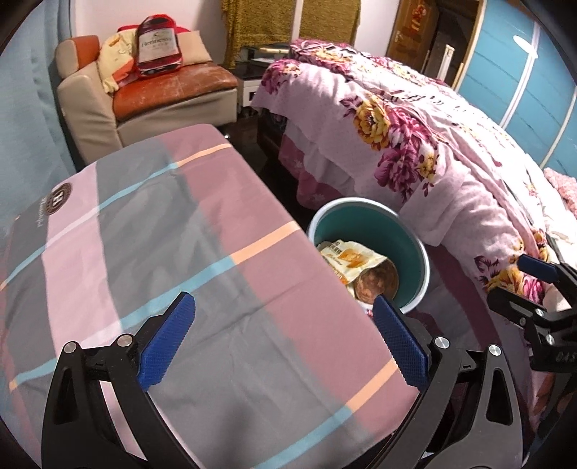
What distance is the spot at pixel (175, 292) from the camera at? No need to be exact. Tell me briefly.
Somewhere near 0.22 meters.

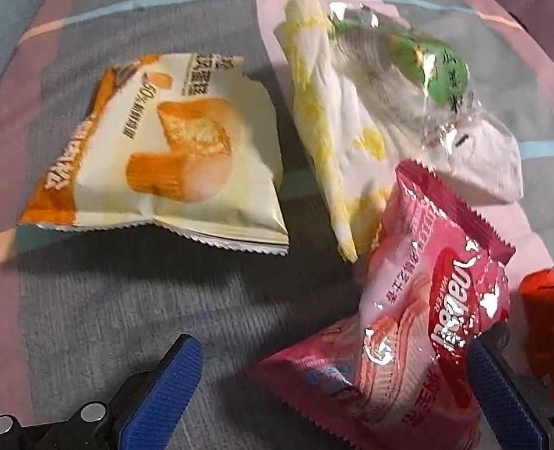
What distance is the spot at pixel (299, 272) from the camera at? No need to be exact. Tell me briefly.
Somewhere near 0.16 meters.

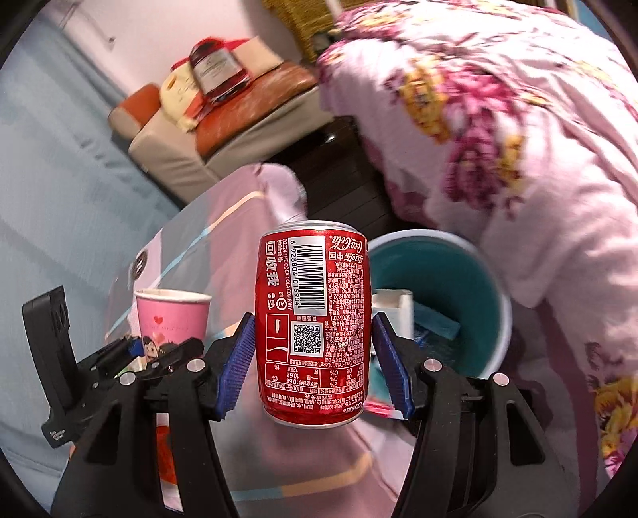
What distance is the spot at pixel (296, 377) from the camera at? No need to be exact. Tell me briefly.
Somewhere near 0.10 meters.

